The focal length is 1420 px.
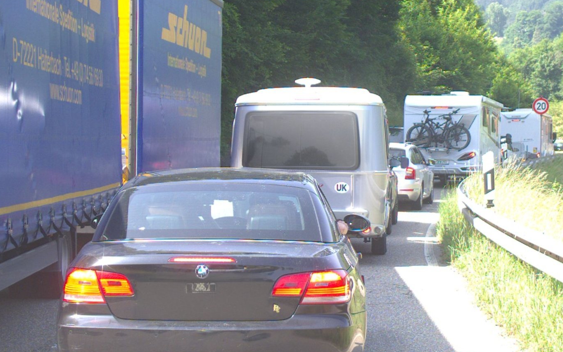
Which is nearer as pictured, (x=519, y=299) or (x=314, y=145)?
(x=519, y=299)

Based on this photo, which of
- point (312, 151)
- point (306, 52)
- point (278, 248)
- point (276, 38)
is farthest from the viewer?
point (306, 52)

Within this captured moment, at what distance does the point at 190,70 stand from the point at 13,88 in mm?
10169

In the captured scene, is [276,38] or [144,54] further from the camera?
[276,38]

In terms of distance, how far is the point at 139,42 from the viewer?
18.3m

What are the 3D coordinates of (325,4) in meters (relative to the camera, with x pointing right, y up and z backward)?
(1.68, 6.49, -54.07)

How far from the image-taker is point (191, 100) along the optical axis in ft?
68.5

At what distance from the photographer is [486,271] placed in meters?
14.6

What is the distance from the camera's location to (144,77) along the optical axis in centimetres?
1830

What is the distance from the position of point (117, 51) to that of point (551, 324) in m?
7.14

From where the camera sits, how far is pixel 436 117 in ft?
137

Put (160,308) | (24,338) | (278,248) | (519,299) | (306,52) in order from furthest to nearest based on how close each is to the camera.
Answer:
(306,52)
(519,299)
(24,338)
(278,248)
(160,308)

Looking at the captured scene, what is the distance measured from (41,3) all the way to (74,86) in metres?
1.62

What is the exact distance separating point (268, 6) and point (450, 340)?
123ft

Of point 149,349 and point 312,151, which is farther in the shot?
point 312,151

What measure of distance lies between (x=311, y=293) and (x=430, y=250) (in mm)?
12871

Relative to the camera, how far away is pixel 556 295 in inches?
452

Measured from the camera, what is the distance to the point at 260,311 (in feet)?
24.4

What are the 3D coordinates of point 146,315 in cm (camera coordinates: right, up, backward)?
(-70, -71, -732)

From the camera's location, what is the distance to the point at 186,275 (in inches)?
287

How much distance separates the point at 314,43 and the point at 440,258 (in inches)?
1343

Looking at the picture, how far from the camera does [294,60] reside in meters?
46.0

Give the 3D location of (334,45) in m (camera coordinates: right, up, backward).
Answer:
(2.10, 5.13, -56.07)
